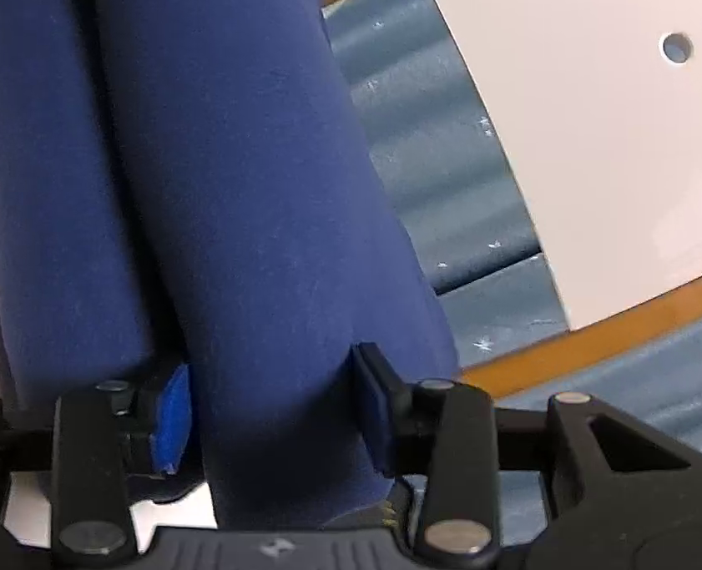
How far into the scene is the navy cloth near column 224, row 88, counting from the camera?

~5.4 inches

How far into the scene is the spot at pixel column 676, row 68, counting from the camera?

~18.7 inches

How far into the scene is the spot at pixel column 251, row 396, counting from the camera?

~4.9 inches

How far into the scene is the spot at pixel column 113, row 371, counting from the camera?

~5.0 inches

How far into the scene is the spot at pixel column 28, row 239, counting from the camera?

~5.5 inches

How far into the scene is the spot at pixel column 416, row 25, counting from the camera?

~46.2 inches

